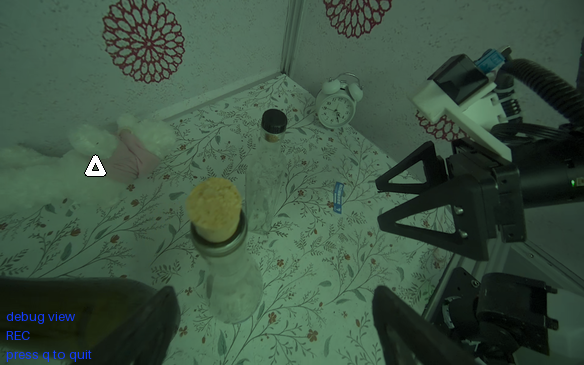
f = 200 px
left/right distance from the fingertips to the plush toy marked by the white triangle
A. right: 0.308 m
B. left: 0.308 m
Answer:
B.
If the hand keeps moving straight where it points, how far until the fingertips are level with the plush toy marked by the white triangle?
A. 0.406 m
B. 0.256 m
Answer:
B.
